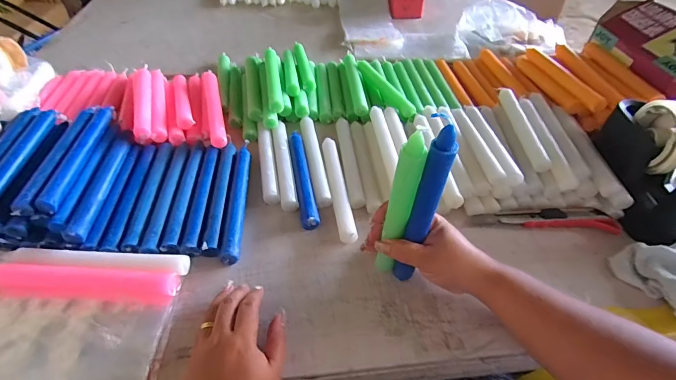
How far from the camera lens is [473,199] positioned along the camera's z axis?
0.50m

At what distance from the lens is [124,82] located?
711 millimetres

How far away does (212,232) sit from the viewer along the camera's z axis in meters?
0.45

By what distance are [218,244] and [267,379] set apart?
0.17 metres

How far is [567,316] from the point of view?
332 mm

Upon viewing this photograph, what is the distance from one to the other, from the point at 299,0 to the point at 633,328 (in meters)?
1.06

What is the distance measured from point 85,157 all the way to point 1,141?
0.348 feet

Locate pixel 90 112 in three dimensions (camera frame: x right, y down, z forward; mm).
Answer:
(-373, -116, 565)

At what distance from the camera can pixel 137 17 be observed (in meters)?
0.95

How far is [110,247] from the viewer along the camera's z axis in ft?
1.42

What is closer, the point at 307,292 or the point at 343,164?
the point at 307,292

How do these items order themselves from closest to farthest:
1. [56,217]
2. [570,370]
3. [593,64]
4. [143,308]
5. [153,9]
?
1. [570,370]
2. [143,308]
3. [56,217]
4. [593,64]
5. [153,9]

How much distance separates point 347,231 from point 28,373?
341 mm

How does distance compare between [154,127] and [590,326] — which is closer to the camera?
[590,326]

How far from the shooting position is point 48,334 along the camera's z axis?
1.233 ft

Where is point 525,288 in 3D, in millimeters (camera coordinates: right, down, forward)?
(174, 91, 348)

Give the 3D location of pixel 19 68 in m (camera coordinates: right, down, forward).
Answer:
(-0.545, -0.208, 0.642)

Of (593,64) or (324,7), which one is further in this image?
(324,7)

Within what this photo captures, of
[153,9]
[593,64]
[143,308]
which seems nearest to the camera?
[143,308]

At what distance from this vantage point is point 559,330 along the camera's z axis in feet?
1.08

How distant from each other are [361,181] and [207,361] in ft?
0.96

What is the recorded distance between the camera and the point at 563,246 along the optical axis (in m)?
0.46

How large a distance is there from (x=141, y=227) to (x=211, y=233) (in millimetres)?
88
